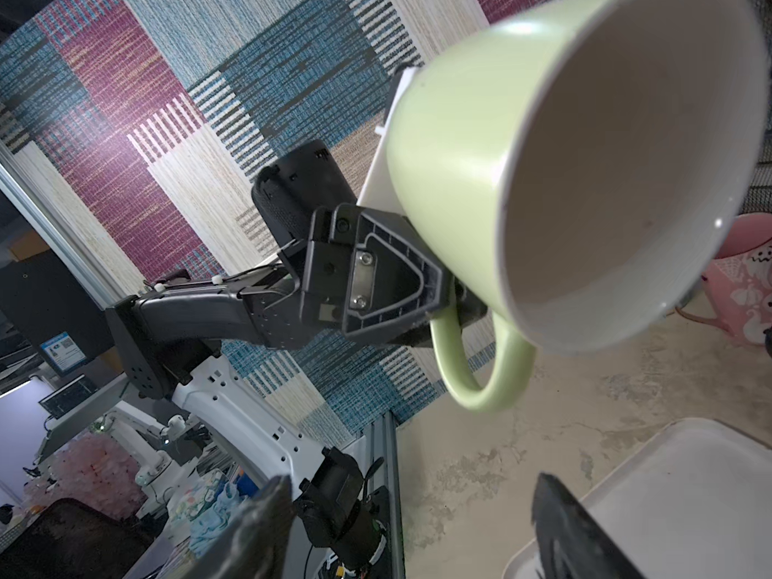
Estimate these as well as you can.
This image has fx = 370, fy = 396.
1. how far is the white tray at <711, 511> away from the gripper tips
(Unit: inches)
15 inches
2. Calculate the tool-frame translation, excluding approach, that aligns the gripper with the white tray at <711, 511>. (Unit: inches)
10 inches to the right; 9 inches down
